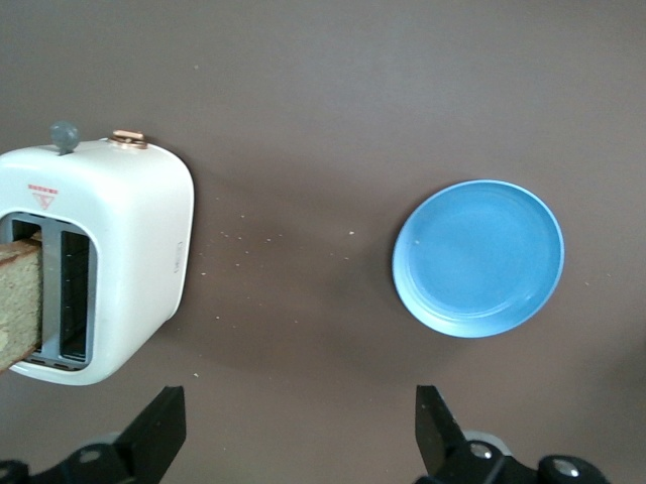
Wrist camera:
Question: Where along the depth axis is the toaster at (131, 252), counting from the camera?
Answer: 34.5 centimeters

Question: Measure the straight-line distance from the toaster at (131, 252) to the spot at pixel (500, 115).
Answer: 40.7 centimeters

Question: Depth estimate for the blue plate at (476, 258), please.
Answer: 48.0 centimeters

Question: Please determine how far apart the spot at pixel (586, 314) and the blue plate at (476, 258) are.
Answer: 17.0 centimeters

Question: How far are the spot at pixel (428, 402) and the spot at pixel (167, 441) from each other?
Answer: 9.1 centimeters

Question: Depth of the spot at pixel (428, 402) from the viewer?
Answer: 13.4 centimeters

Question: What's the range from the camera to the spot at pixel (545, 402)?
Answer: 54.4 centimeters

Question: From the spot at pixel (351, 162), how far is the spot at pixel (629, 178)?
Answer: 32.1 centimeters

